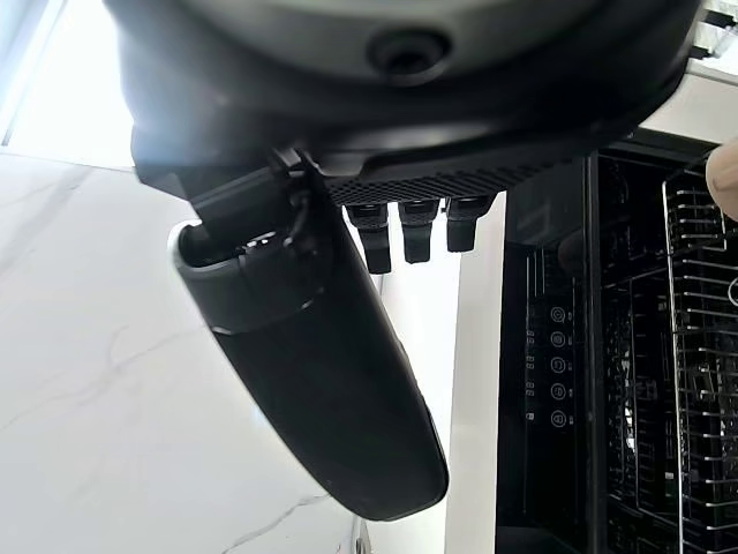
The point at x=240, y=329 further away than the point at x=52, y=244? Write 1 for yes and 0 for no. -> 0
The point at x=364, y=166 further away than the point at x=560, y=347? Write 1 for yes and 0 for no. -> 0
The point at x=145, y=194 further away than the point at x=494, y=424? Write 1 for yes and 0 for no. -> 1
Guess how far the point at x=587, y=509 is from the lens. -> 0.303 m
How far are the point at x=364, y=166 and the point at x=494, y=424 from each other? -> 0.267 m
